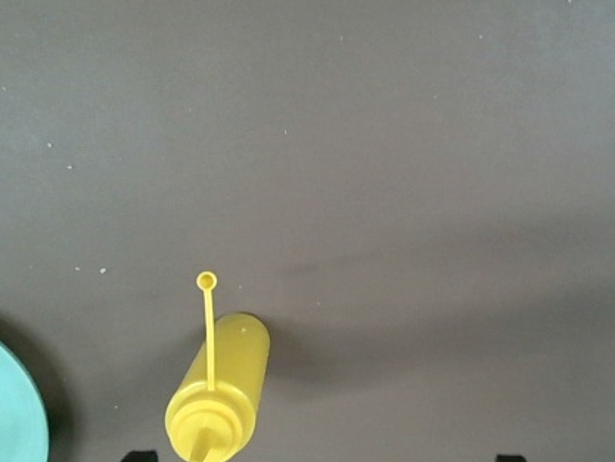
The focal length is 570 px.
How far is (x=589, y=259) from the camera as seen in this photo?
43.4 centimetres

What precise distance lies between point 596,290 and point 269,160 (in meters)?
0.279

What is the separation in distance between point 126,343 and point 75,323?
0.127 feet

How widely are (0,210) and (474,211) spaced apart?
346mm

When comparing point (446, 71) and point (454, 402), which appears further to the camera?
point (454, 402)

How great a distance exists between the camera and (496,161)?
1.397 feet

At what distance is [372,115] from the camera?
423 millimetres

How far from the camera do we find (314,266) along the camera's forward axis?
0.436 meters

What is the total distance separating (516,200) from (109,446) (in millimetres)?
370

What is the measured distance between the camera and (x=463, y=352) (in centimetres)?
44.3

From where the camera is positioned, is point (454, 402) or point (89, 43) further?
point (454, 402)

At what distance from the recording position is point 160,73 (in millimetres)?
420

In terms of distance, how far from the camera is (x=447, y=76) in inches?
16.50

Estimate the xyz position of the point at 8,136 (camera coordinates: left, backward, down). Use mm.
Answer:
(208, -426, -65)

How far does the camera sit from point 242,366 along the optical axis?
13.59 inches

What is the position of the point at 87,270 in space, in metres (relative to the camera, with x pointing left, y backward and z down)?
(0.160, -0.437, 0.030)

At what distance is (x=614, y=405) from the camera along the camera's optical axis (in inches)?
17.68

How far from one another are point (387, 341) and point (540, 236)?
5.76 inches

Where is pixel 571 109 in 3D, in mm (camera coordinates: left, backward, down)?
(-202, -421, -93)

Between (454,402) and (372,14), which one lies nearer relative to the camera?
(372,14)

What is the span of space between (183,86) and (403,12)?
0.166 m
